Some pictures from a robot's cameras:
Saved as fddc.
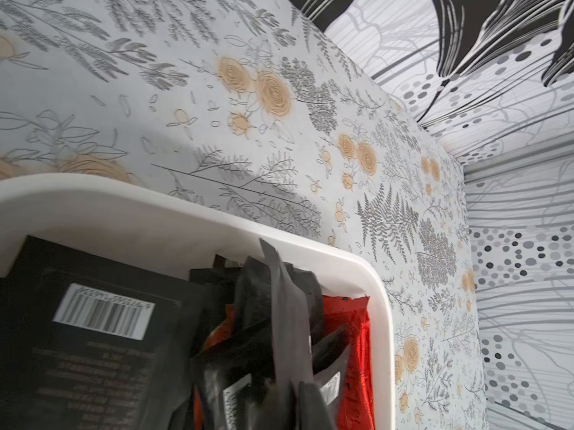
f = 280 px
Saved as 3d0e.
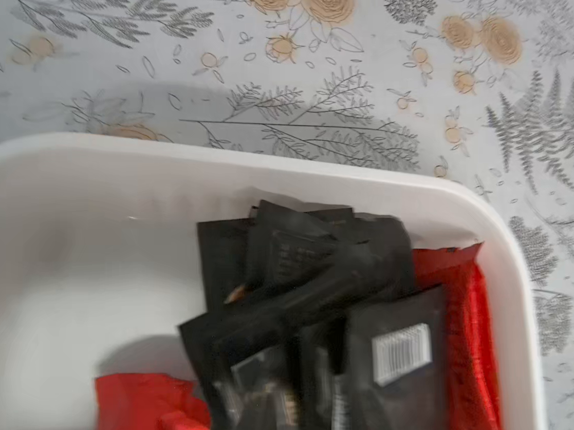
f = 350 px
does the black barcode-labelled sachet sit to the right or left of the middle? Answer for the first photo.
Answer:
left
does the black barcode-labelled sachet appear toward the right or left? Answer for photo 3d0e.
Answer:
right
